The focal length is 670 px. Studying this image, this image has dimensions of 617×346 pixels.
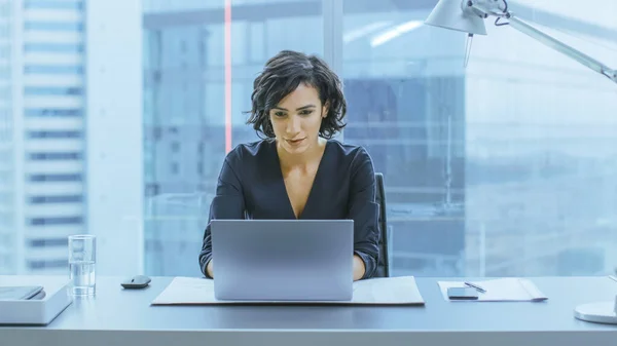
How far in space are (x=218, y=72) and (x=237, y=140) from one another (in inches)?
13.5

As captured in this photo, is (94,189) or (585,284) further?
(94,189)

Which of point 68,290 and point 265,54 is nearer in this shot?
point 68,290

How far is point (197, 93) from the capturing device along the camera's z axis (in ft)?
10.8

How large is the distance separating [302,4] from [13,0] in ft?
4.69

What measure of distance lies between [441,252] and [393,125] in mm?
661

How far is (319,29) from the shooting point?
317cm

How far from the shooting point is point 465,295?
1.53m

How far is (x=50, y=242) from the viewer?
340 cm

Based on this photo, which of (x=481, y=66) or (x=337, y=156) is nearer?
(x=337, y=156)

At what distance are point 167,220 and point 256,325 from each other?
7.06ft

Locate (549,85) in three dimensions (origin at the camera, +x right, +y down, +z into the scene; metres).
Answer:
(1.14, -0.41, 3.18)

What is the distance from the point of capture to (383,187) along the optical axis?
7.00ft

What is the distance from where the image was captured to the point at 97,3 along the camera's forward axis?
3303mm

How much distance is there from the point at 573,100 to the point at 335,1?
122 cm

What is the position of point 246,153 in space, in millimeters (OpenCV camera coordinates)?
(-192, -60, 2074)

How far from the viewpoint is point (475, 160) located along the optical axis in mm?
3197

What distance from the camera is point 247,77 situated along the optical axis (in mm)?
3252

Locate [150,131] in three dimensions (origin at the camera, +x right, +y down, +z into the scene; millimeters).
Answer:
(-780, -203, 3322)

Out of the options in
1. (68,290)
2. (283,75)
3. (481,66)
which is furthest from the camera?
(481,66)

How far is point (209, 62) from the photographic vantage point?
329 centimetres

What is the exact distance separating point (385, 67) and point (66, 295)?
2.09 metres

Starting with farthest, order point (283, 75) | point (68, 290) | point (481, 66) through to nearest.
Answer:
point (481, 66) > point (283, 75) > point (68, 290)
